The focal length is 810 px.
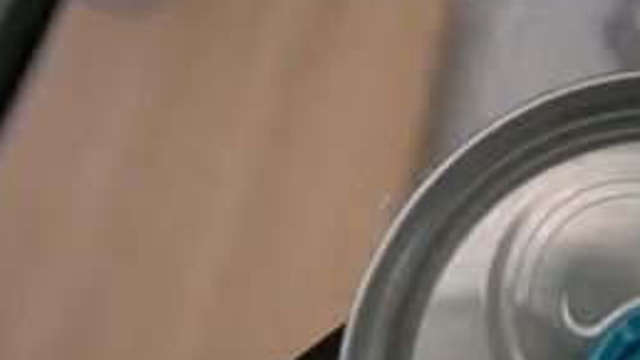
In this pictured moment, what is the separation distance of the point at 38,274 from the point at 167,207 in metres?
0.06

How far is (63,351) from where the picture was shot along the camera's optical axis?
1.156 ft

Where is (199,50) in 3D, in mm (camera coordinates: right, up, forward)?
(-54, 61, 405)

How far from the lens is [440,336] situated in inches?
2.67

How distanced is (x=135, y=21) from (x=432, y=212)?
1.235 ft

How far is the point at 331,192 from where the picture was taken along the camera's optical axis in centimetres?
35.0

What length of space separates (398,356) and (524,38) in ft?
1.21

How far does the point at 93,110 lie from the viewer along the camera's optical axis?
1.333 feet

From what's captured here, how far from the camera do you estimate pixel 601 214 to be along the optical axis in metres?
0.07

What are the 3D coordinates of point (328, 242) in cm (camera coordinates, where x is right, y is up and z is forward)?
(0.5, -2.6, 34.0)

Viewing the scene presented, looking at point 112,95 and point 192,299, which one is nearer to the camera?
point 192,299

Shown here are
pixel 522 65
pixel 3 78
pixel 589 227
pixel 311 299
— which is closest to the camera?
pixel 589 227

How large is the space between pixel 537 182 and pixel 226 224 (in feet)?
0.96

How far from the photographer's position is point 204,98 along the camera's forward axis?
1.284ft

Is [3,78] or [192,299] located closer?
[192,299]

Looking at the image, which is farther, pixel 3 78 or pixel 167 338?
pixel 3 78

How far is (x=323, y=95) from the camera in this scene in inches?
14.70

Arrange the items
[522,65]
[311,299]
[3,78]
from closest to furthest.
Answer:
1. [311,299]
2. [522,65]
3. [3,78]

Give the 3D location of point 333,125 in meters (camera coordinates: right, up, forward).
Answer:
(0.007, 0.024, 0.365)

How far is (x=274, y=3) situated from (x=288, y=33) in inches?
0.80

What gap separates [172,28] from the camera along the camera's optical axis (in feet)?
1.37

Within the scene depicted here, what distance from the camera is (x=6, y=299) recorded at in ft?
1.22
